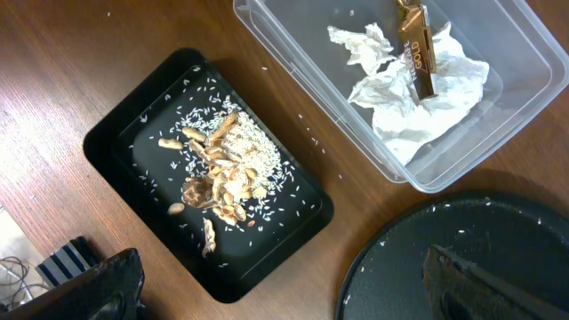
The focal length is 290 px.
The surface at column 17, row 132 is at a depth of 38 cm.
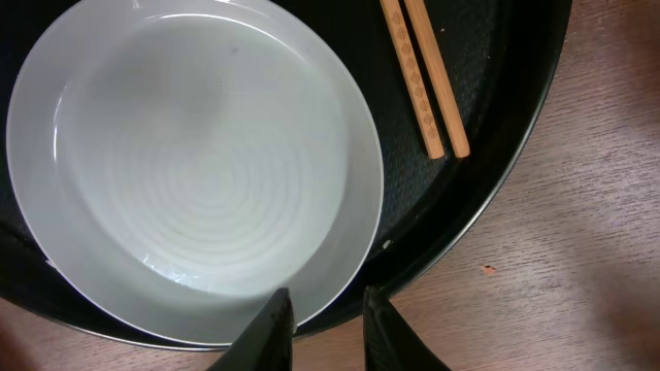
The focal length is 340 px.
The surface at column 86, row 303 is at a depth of 21 cm.
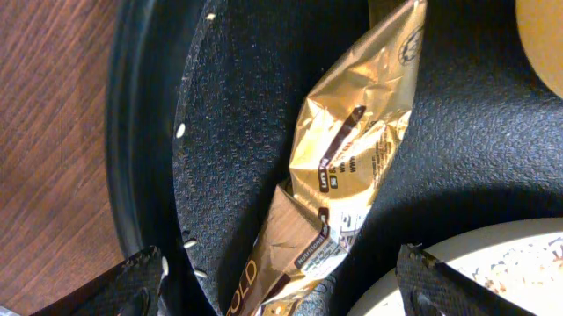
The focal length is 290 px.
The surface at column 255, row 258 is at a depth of 11 cm.
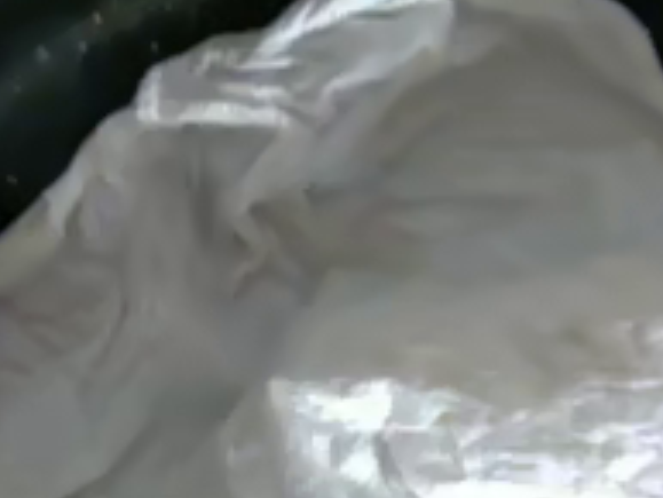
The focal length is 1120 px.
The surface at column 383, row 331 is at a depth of 11 cm.
